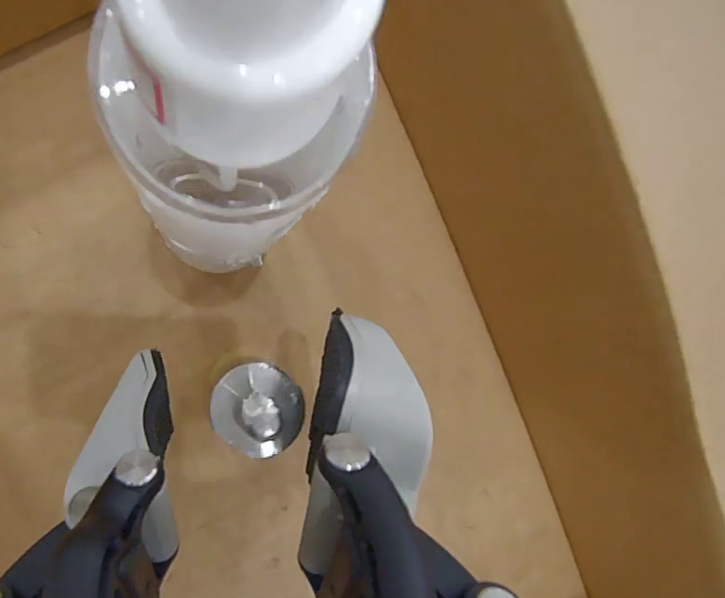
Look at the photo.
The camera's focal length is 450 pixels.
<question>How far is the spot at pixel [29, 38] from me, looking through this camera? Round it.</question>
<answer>0.13 m</answer>
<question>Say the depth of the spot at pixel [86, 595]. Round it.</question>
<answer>0.05 m</answer>
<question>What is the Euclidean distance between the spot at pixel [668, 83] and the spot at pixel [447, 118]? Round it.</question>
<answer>0.06 m</answer>
